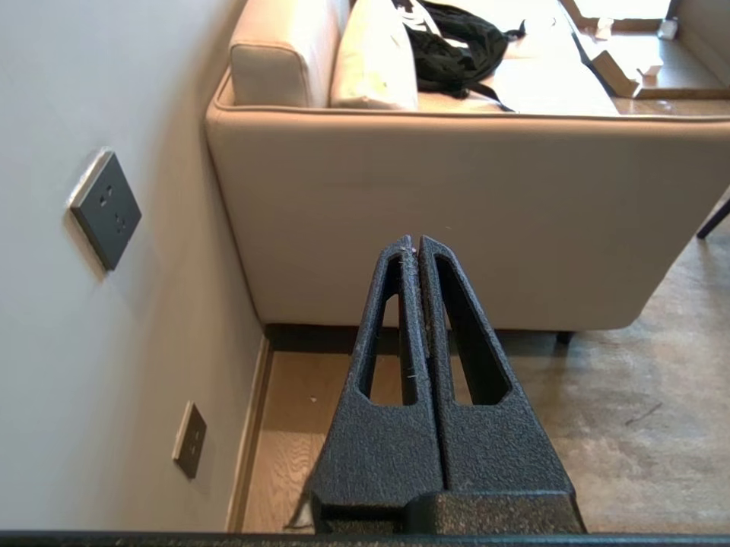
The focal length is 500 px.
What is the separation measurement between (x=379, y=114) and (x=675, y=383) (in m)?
0.997

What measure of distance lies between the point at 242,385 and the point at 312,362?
0.795 feet

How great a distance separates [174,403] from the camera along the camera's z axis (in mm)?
671

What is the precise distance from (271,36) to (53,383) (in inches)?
21.04

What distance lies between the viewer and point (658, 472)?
104.3 centimetres

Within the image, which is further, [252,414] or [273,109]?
[252,414]

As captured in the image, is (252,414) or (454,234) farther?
(252,414)

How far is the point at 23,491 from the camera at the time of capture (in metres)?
0.381

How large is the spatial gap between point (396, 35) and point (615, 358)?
92.9 centimetres

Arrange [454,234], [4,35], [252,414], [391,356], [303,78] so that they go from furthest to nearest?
1. [391,356]
2. [252,414]
3. [454,234]
4. [303,78]
5. [4,35]

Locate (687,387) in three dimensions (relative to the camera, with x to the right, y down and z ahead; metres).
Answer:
(0.782, 0.278, 1.174)

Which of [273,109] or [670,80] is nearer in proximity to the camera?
[273,109]

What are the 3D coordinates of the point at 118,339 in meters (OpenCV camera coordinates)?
(-0.255, 0.069, 0.516)

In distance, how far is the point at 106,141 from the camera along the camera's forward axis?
19.24 inches

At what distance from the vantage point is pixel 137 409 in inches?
22.11

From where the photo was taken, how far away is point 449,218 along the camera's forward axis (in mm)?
866

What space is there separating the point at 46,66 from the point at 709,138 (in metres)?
0.844

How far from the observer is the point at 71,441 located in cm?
44.1

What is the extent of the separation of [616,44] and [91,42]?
2.480 metres

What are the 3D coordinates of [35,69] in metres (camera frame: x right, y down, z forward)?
(-0.253, -0.157, 0.385)

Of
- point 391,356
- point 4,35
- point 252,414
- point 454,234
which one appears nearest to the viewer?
point 4,35

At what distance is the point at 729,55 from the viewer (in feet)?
6.752

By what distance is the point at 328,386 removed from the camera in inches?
46.82
